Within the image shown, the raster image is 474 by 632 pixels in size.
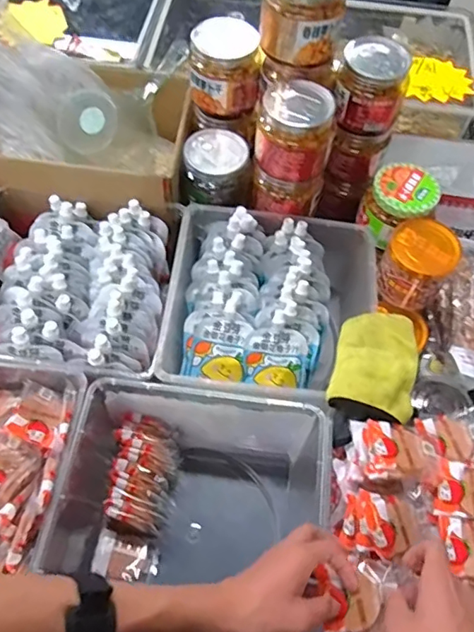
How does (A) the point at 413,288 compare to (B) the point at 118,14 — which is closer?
(A) the point at 413,288

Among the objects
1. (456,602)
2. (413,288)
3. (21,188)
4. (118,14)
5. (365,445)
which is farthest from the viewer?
(118,14)

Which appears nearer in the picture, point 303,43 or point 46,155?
point 303,43

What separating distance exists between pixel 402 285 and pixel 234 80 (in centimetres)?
38.7

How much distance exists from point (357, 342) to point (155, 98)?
1.756 feet

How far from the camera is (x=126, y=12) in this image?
0.949 meters

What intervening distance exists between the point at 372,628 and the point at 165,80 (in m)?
0.824

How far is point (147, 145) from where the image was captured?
0.909 metres

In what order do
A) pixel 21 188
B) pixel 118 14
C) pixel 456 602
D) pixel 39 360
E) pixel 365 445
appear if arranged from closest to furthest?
pixel 456 602 < pixel 365 445 < pixel 39 360 < pixel 21 188 < pixel 118 14

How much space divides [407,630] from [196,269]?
54.2cm

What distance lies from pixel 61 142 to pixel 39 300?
28.3 centimetres

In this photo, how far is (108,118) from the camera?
78.7 cm

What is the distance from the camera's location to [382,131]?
79.2 cm

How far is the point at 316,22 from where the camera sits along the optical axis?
673 mm

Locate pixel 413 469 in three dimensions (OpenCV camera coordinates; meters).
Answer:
(0.192, 0.166, 0.553)

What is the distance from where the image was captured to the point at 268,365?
753 mm

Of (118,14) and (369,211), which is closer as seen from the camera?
(369,211)

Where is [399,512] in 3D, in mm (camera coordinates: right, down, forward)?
(174, 210, 545)

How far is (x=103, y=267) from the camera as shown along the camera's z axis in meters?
0.766

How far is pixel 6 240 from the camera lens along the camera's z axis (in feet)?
2.648

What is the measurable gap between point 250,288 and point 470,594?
49.4 centimetres

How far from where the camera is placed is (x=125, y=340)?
2.322 ft

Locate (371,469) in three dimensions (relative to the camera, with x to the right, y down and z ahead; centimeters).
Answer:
(14.8, 16.9, 56.1)
